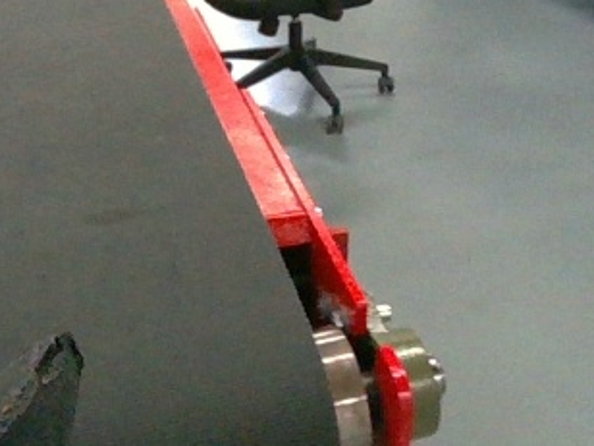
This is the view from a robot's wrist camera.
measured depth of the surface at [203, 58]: 80.1 centimeters
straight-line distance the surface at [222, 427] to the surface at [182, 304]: 8.8 centimeters
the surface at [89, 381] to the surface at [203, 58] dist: 46.7 centimeters
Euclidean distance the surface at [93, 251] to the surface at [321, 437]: 19.4 centimeters
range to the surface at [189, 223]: 52.9 centimeters
